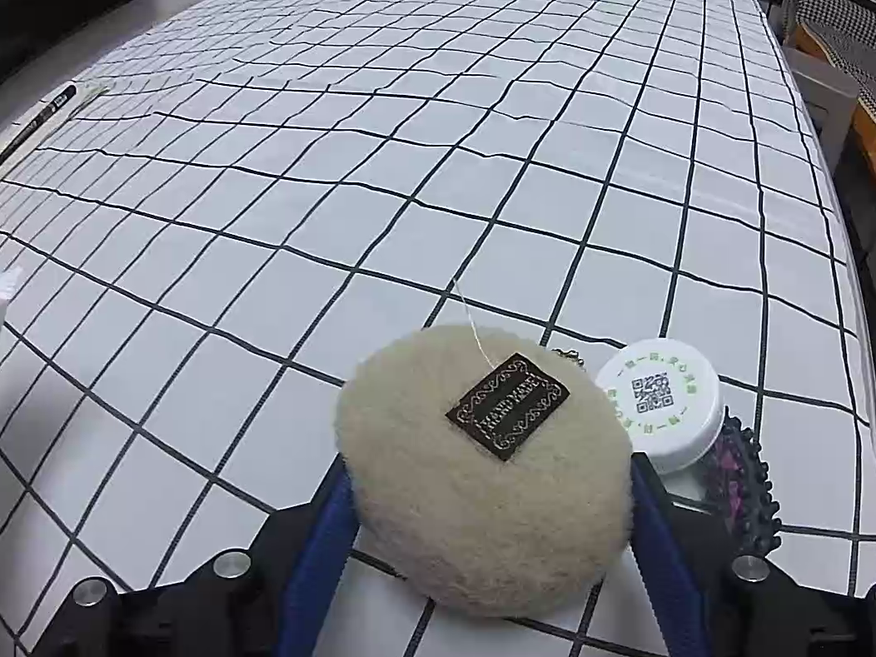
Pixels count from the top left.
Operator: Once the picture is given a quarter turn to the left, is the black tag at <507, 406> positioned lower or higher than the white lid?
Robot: lower
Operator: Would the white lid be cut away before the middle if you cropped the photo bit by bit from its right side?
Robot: yes
